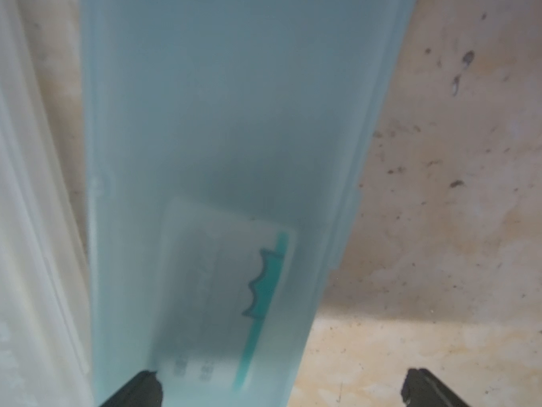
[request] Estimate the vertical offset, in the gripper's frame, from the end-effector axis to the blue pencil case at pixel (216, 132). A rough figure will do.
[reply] A correction of 7 centimeters up.
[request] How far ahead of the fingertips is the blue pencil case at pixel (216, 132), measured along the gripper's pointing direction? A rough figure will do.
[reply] 2 centimeters or so.
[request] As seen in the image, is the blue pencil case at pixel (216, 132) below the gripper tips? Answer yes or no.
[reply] No.
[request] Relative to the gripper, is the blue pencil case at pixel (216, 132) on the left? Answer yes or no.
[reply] yes
